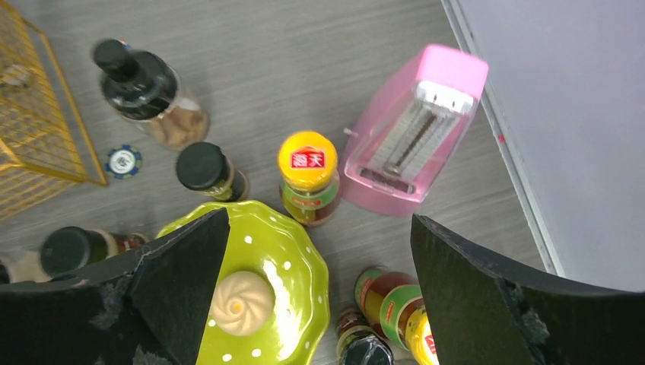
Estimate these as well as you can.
Where in the image do you see a yellow-capped bottle, and how far from the camera (in millimetres)? If it isn't there, say "not visible". (307, 171), 180 mm
Do we move right or left to line up with the pink box at (407, 133)? If it isn't there, say "not visible". right
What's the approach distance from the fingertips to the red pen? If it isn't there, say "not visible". not visible
Locate the green plate and estimate the distance from the camera (millimetres). If it isn't there, say "not visible". (281, 251), 348 mm
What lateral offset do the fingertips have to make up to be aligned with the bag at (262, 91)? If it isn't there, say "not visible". not visible
